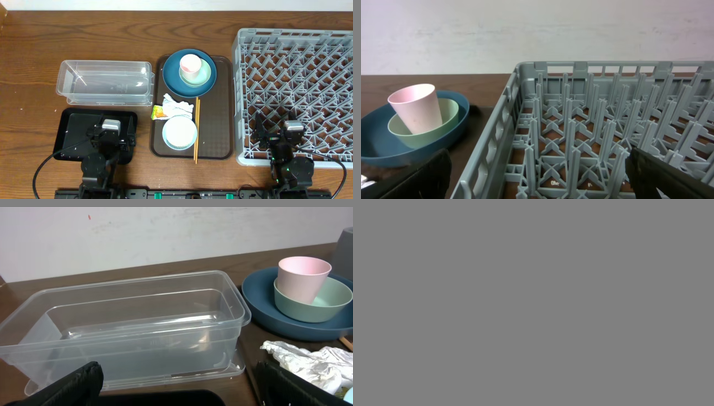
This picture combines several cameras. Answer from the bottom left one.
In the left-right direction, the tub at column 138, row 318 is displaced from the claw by 8.2 cm to the left.
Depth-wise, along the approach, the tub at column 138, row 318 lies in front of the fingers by 25.0 cm.
